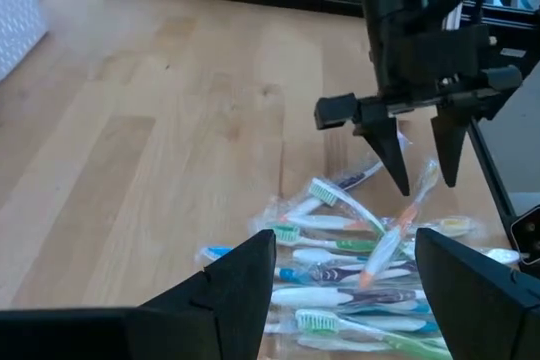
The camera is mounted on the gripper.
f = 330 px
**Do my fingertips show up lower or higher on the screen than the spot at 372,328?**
higher

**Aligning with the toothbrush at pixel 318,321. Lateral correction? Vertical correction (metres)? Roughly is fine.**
0.01 to the left, 0.11 down

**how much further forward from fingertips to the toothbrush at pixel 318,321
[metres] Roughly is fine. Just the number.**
0.08

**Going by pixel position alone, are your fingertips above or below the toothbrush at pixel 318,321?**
above

